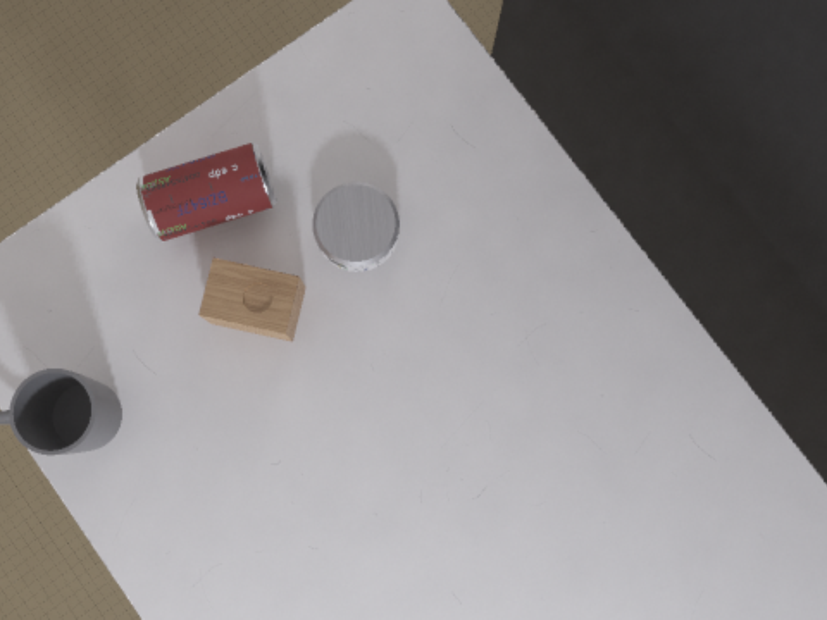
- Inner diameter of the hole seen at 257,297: 0.028 m
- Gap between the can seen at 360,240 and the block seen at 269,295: 0.034 m
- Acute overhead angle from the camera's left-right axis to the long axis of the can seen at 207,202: 18 deg
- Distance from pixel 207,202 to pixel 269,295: 0.107 m
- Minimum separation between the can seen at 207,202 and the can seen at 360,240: 0.039 m
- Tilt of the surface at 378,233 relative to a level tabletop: 0 deg
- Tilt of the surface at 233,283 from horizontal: 0 deg
